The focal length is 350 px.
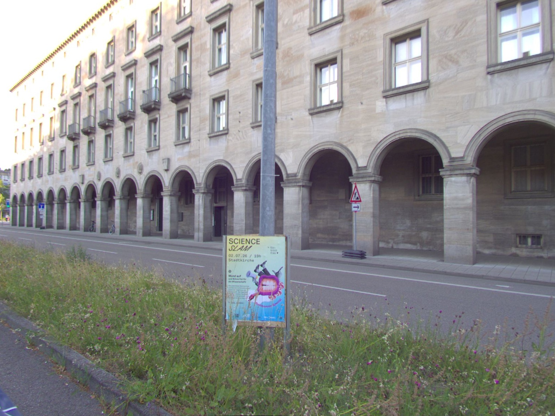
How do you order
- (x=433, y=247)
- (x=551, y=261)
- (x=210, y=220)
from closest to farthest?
(x=551, y=261) → (x=433, y=247) → (x=210, y=220)

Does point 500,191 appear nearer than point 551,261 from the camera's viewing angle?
No

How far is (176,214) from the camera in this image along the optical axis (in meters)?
24.2

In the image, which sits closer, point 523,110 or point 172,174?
point 523,110

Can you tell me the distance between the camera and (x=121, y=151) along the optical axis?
93.0 feet

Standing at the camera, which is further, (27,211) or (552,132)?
(27,211)

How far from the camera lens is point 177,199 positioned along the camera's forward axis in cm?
2426

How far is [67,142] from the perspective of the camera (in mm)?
35824

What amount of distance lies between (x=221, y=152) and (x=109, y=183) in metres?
15.2

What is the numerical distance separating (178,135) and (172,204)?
473 centimetres

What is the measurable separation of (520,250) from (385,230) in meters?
5.45

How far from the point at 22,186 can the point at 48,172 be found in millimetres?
10620

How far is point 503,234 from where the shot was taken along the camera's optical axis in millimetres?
14887

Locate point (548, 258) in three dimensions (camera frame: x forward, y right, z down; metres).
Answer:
(14.01, 10.39, 1.88)

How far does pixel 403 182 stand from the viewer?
1741cm

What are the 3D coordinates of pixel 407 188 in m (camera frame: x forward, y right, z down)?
(17.26, 6.29, -0.93)

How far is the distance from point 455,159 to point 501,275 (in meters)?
4.19

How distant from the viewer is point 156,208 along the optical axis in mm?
30455

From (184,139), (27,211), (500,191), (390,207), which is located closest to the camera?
(500,191)

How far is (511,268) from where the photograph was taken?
461 inches

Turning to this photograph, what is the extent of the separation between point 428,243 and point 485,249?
87.3 inches

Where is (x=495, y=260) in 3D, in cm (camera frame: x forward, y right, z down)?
(1360, 818, 192)

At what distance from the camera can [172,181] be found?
2372cm
